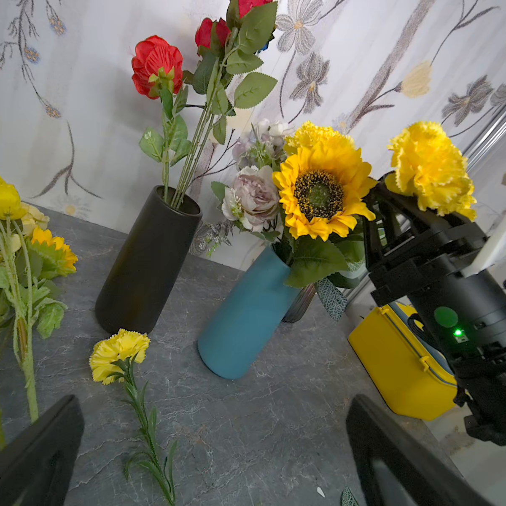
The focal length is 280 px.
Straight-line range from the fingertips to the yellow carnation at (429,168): 24.1 cm.
